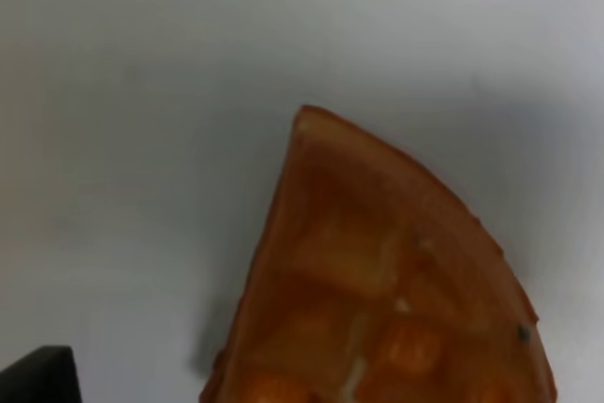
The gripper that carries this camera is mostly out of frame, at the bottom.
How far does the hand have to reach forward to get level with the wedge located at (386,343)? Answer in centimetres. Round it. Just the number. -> 1
